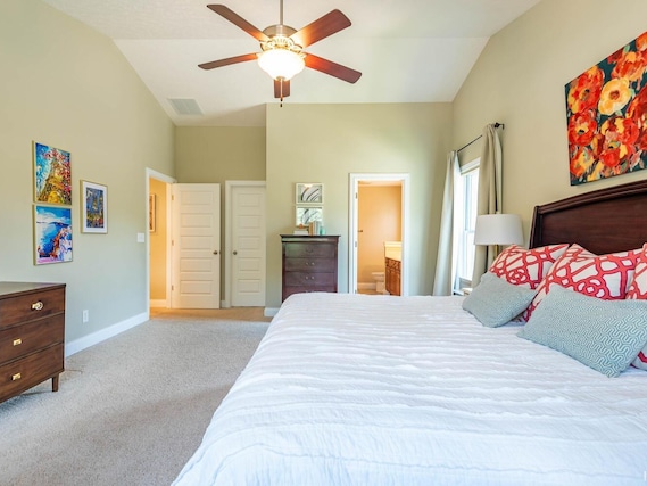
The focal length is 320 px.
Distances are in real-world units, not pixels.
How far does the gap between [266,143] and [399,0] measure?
2.45m

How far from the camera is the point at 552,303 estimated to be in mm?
1434

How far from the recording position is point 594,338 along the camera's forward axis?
1.18 meters

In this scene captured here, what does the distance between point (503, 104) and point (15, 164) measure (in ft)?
14.1

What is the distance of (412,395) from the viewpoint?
888 mm

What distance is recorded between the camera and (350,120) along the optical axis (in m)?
4.52

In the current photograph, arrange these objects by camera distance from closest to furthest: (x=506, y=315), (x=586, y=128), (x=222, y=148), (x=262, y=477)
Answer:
(x=262, y=477) → (x=506, y=315) → (x=586, y=128) → (x=222, y=148)

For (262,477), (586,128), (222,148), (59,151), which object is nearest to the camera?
(262,477)

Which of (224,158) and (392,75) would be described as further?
(224,158)

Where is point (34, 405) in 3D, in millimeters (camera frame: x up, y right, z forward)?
(-1093, -1943, 2120)

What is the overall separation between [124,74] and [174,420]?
3.88 metres

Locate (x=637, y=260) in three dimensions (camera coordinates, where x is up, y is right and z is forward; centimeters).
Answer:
(-7, 132, 138)

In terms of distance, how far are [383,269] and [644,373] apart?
19.3 ft

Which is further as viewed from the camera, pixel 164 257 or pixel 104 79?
pixel 164 257

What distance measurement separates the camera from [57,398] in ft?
7.31

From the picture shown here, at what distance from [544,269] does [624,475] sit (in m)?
1.41

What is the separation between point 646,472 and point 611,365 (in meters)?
0.51

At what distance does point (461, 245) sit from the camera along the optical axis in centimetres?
412

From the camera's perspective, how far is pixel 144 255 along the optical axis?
14.2ft

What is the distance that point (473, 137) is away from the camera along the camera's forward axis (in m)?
3.79

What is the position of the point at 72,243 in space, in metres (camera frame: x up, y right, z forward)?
(0.00, -2.48, 3.12)

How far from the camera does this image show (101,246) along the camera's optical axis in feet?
11.5

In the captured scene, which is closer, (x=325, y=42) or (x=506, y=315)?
(x=506, y=315)
